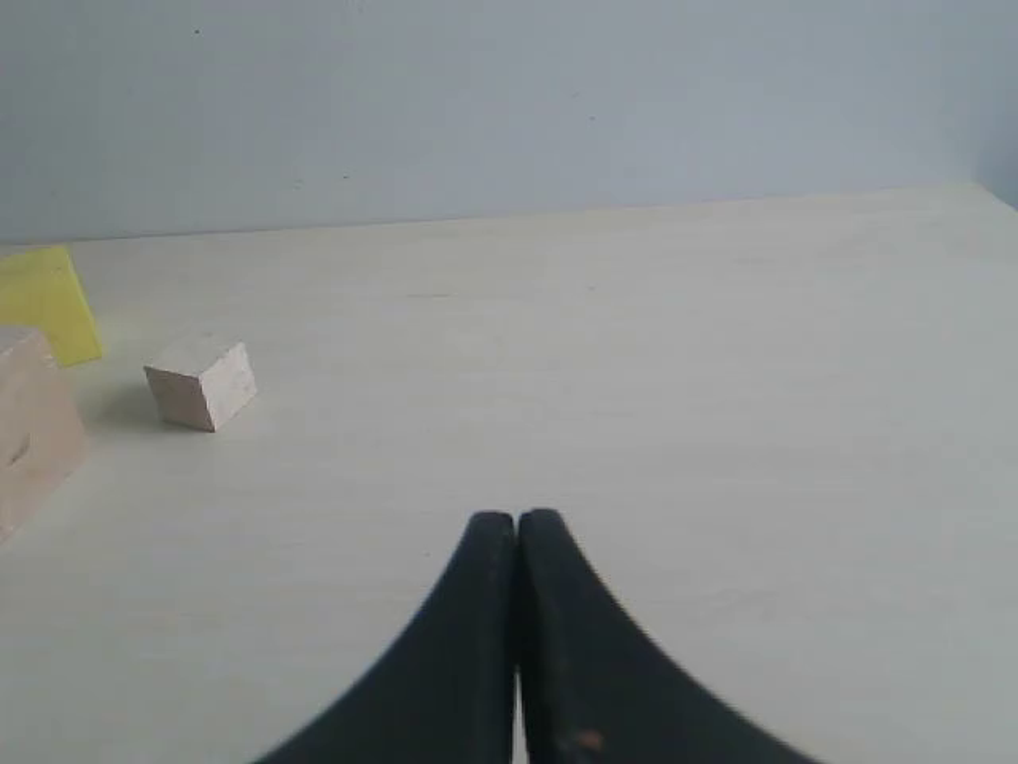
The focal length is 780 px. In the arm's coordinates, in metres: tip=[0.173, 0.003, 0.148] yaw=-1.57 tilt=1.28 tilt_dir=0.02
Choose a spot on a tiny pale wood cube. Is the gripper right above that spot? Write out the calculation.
Tiny pale wood cube: pixel (199, 378)
Spot straight below the gripper: below the picture
Offset right in the picture: about -0.171 m
Offset up in the picture: about 0.254 m
Picture right, in the arm's axes = (cos(yaw), sin(yaw)) = (cos(-1.57), sin(-1.57)) = (0.001, -1.000)
Picture up, in the arm's axes = (-sin(yaw), cos(yaw)) = (1.000, 0.001)
Move = offset right * picture right + offset up * picture up = -0.171 * (0.001, -1.000) + 0.254 * (1.000, 0.001) = (0.254, 0.171) m
Target = tip + move = (0.173, 0.003) + (0.254, 0.171) = (0.427, 0.174) m
Length of the move = sqrt(0.254^2 + 0.171^2) = 0.306 m
Lined up (within 0.02 m)? 0.306 >= 0.02, so no
